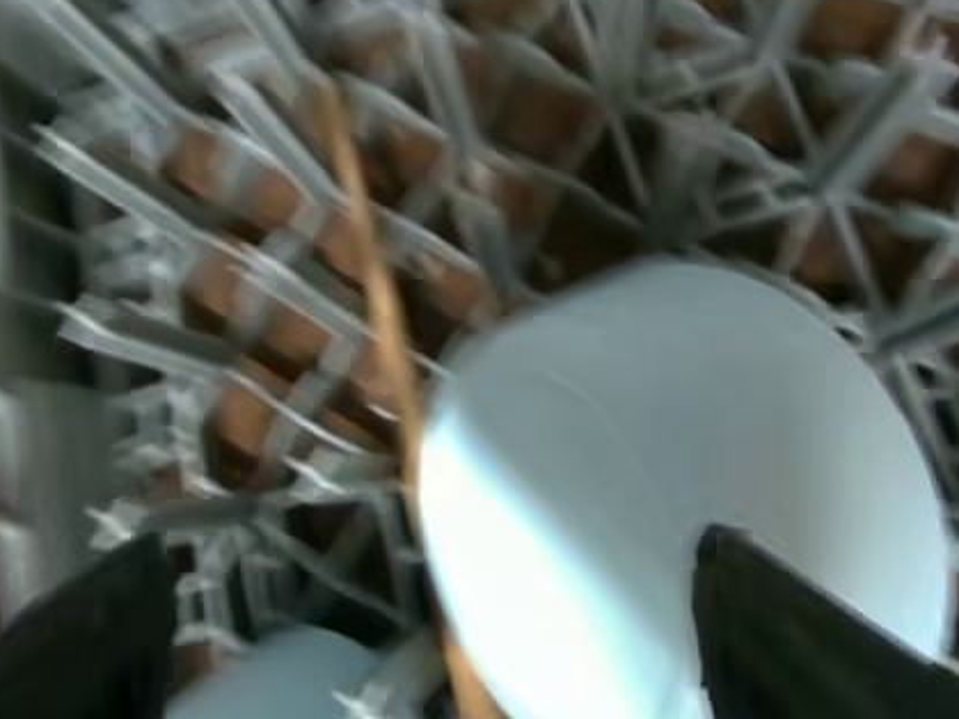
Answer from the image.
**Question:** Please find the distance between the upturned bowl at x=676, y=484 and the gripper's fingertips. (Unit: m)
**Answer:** about 0.065 meters

